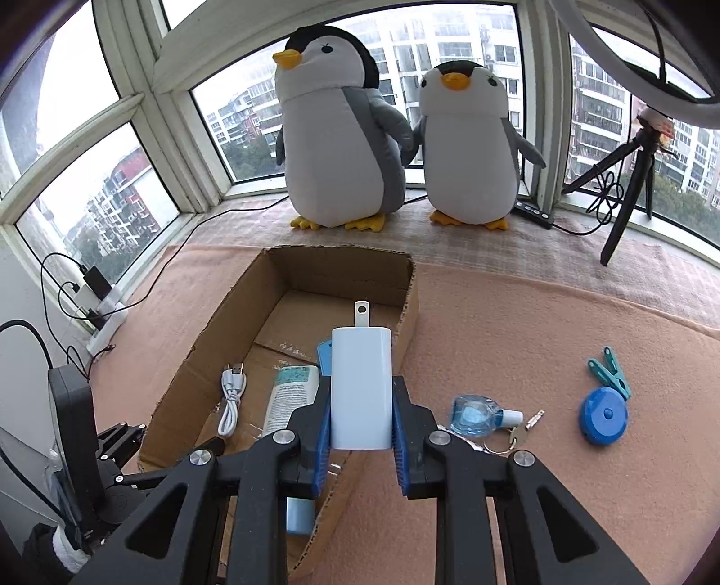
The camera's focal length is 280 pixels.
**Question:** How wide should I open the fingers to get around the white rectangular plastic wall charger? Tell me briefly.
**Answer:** Something like 0.9 inches.

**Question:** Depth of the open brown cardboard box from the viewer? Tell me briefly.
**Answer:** Close to 7.8 inches.

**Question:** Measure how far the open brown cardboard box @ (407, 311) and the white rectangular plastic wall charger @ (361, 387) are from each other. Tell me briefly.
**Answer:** I'd say 4.3 inches.

